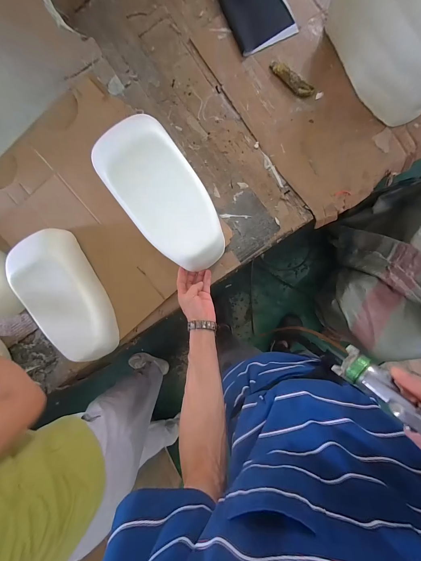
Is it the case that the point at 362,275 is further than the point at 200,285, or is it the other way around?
the point at 362,275

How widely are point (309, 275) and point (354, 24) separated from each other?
1.00m

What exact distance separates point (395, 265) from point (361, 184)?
0.49 meters

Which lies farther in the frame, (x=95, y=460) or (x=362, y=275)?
(x=362, y=275)

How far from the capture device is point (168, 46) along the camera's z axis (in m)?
0.71

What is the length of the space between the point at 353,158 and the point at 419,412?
0.72 metres

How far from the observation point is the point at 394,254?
3.313ft

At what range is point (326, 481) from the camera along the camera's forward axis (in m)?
0.26

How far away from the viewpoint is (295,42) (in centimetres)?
69.1

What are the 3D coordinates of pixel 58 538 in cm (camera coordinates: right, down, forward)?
(-30.8, 52.5, 47.9)

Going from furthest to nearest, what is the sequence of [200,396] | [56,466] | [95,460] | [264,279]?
[264,279] > [95,460] > [56,466] > [200,396]

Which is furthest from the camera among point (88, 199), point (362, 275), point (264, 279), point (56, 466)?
point (264, 279)

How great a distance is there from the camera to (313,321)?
4.402 ft

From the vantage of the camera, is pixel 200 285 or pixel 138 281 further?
pixel 138 281

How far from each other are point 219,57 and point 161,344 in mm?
1348

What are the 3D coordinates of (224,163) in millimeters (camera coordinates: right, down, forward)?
(41, -347, 697)

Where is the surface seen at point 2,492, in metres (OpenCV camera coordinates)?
(-0.365, 0.372, 0.414)

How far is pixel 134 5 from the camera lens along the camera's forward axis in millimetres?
706

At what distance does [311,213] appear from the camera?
2.272ft

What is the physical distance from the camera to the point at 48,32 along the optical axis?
610 millimetres

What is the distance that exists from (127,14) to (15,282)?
2.768 feet

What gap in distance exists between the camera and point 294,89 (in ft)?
2.21

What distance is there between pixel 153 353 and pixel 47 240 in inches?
40.00
